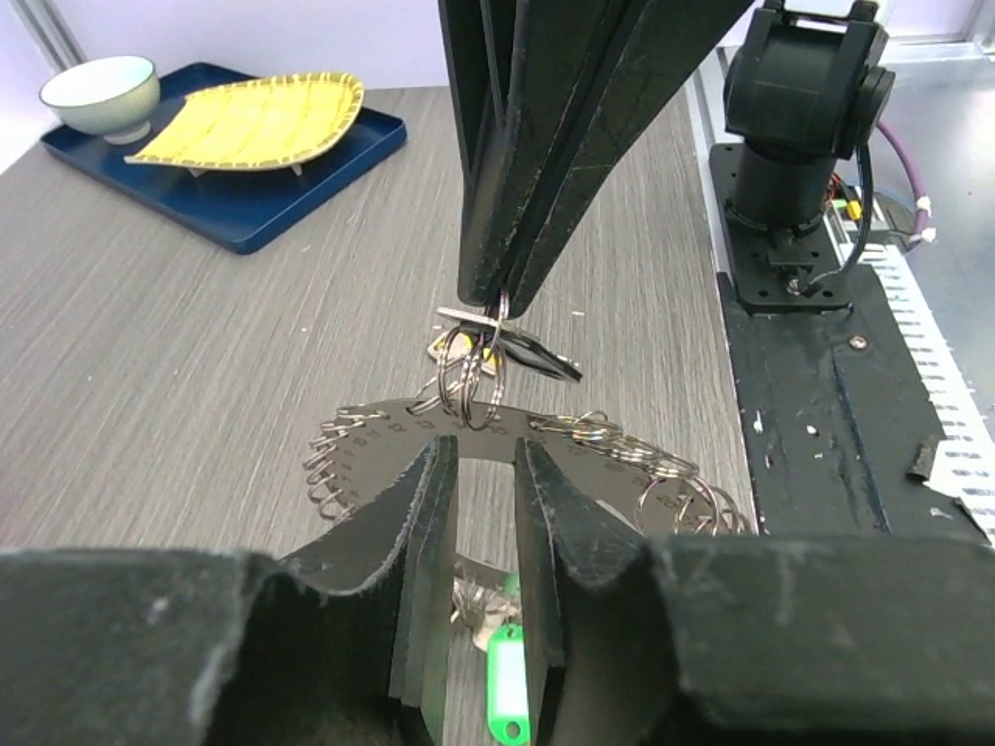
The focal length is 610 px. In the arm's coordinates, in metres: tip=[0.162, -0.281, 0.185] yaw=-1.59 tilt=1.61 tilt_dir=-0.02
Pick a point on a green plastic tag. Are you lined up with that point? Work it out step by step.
Green plastic tag: at (506, 648)
Going straight down, the gripper lands at: (485, 450)
Error right in the picture ≈ -0.013 m (measured parallel to the ground, though from here the point appears right of the landing spot)
Error up in the picture ≈ 0.002 m
Picture right, in the arm's axes = (cos(yaw), sin(yaw)) = (cos(-1.59), sin(-1.59)) = (-0.019, -1.000)
Picture up, in the arm's axes = (-sin(yaw), cos(yaw)) = (1.000, -0.019)
Move = error right × picture right + error up × picture up = -0.013 × (-0.019, -1.000) + 0.002 × (1.000, -0.019) = (0.002, 0.013) m
Goal = tip + move = (0.162, -0.281) + (0.002, 0.013) = (0.164, -0.268) m
Distance to move = √(0.002² + 0.013²) = 0.013 m
Lined up (within 0.02 m)? 0.013 < 0.02, so yes
